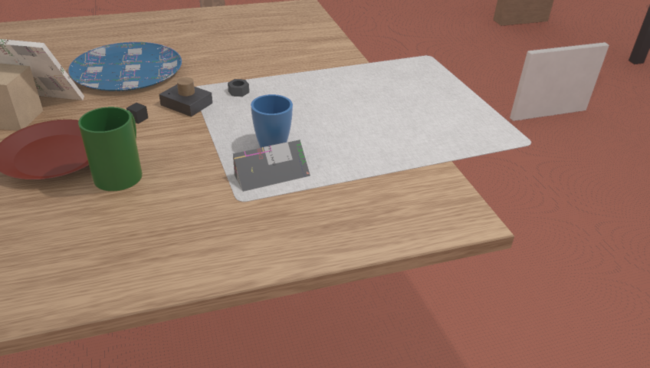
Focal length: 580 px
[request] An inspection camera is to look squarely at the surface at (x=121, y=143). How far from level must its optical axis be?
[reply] Roughly 0°.
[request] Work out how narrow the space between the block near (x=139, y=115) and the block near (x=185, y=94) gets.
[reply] Roughly 47mm.
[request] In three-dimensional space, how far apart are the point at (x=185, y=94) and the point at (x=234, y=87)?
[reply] Roughly 102mm.
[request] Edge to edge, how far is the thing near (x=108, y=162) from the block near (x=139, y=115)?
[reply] Roughly 100mm.
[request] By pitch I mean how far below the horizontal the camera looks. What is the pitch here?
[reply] Roughly 37°.
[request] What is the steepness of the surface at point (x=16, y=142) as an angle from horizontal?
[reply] Roughly 28°.
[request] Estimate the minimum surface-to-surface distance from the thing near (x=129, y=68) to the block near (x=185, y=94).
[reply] Roughly 48mm.
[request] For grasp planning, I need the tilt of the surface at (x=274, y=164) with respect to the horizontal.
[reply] Roughly 42°.
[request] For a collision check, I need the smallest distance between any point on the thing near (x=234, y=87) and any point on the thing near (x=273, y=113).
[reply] Roughly 162mm.
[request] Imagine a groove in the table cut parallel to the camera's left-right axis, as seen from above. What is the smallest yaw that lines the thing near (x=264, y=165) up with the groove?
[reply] Roughly 24°.
